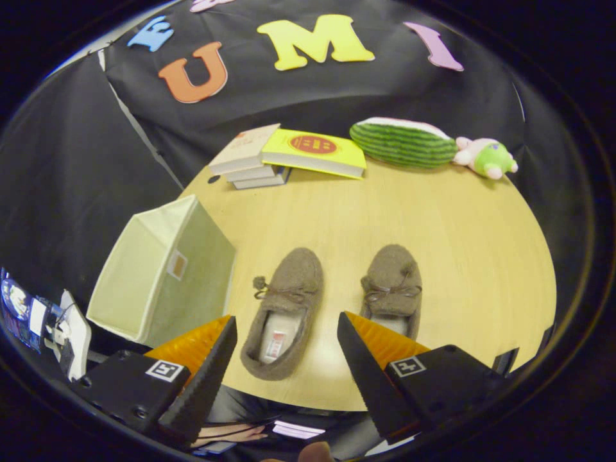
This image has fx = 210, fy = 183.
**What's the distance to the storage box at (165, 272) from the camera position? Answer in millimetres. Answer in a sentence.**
The camera is 219 mm from the storage box at (165, 272).

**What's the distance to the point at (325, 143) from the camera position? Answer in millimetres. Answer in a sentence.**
The camera is 565 mm from the point at (325, 143).

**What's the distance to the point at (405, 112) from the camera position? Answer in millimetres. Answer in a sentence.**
The camera is 593 mm from the point at (405, 112).

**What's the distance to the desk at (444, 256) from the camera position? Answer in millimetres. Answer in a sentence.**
The camera is 312 mm from the desk at (444, 256).

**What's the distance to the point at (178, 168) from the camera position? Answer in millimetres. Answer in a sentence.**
The camera is 938 mm from the point at (178, 168).

